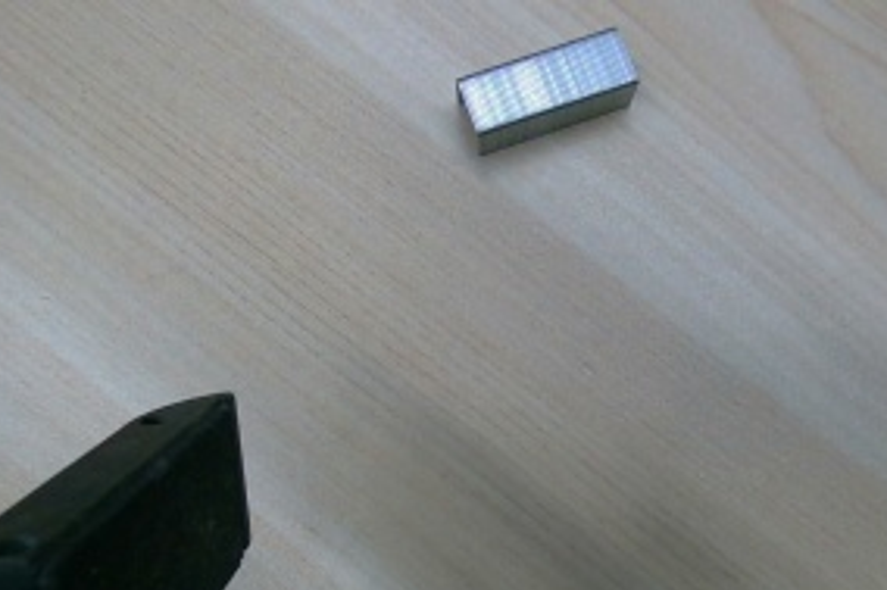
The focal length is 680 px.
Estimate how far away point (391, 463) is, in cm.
13.4
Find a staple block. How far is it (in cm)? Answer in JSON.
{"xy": [548, 88], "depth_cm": 13.2}
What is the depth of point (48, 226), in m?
0.14
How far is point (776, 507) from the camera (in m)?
0.14
